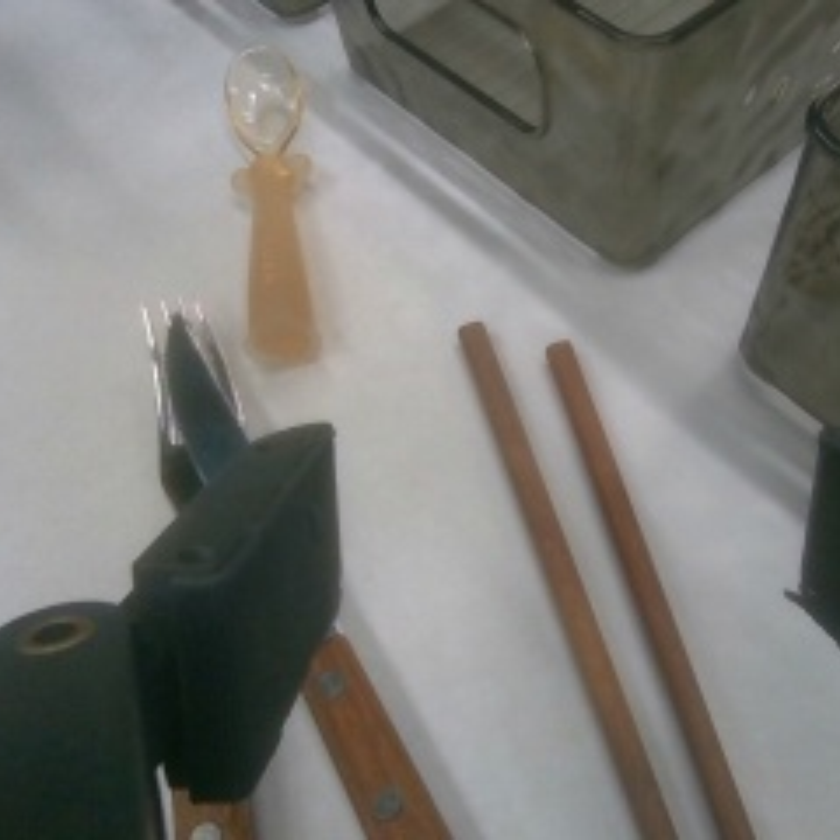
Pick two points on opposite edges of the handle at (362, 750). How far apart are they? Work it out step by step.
Real size ≈ 1.3 cm
Opposite edges: (337, 763), (397, 733)
Apparent size = √((397 − 337)² + (763 − 733)²) = 67 px
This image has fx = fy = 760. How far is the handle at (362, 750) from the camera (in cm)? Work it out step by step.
Depth = focal length × real size ÷ apparent size = 760 × 1.3 ÷ 67 = 14.7 cm
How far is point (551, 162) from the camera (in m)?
0.216
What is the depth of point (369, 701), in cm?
16.2
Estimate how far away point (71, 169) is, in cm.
27.3
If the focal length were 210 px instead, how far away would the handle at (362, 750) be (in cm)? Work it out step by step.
Depth = focal length × real size ÷ apparent size = 210 × 1.3 ÷ 67 = 4.1 cm
